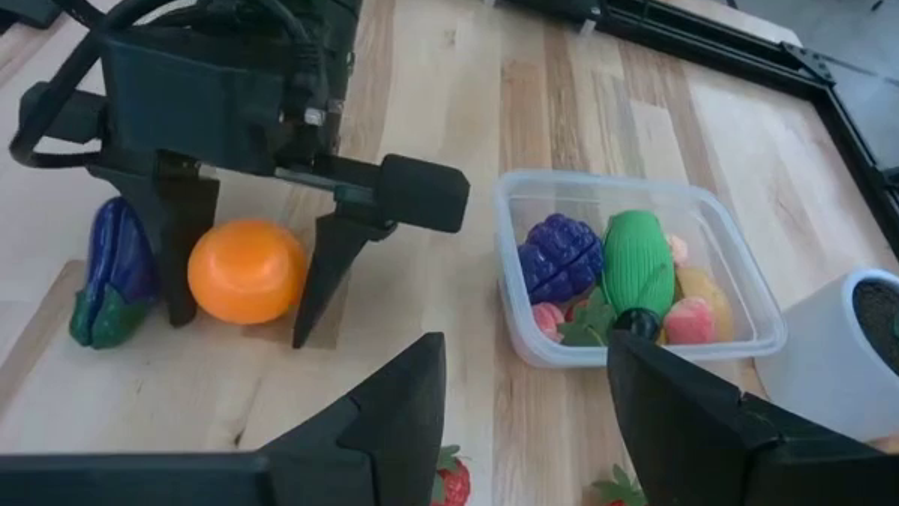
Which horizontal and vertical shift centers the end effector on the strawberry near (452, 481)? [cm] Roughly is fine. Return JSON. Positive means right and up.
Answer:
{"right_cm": -2, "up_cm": -10}
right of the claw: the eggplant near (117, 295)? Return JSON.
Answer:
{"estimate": false}
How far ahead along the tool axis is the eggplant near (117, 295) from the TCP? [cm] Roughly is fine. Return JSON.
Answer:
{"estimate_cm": 10}
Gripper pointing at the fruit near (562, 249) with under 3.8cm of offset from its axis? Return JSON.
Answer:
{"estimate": false}
